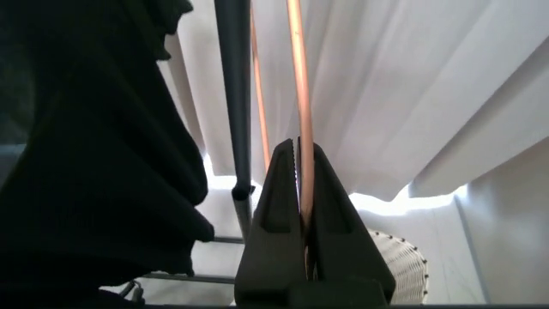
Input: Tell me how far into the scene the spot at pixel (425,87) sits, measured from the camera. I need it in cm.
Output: 69.5 cm
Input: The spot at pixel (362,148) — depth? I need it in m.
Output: 0.943 m
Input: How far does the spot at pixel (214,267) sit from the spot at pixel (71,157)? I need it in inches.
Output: 33.2 in
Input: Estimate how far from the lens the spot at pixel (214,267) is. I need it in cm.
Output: 100.8 cm
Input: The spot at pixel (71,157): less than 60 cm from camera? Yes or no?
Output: yes
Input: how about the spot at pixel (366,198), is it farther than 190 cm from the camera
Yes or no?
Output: no
